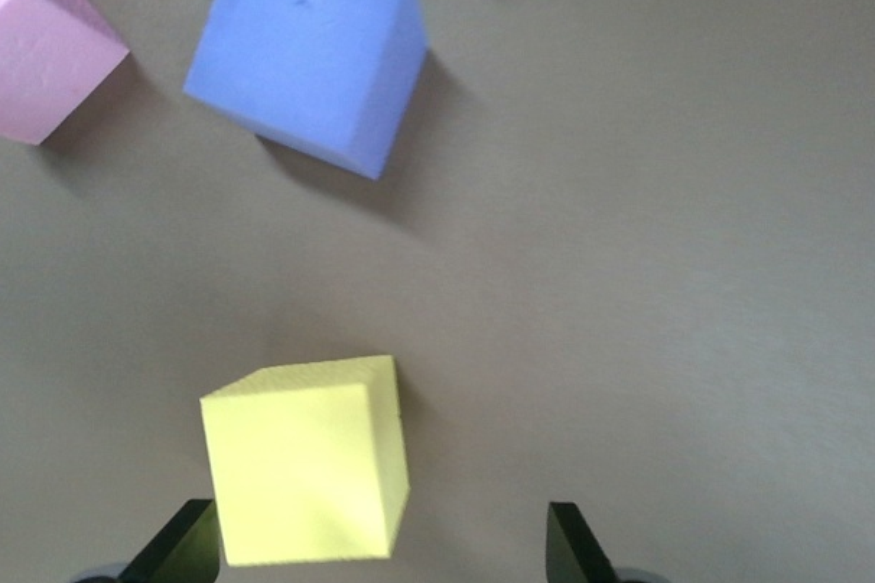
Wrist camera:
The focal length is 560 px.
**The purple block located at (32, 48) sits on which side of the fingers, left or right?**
For the purple block located at (32, 48), it's left.

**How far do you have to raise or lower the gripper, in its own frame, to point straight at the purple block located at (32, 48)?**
Move the gripper 0.161 m up.

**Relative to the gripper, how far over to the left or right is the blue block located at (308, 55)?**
That's 0.025 m to the left.

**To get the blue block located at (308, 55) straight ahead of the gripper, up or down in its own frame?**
You'd move up.

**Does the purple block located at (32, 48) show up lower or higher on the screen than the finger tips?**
The purple block located at (32, 48) is higher in the image.

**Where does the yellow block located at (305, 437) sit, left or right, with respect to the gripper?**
The yellow block located at (305, 437)? left.

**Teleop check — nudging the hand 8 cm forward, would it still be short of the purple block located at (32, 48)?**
nope

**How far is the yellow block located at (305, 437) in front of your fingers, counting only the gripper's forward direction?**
0.029 m or so.

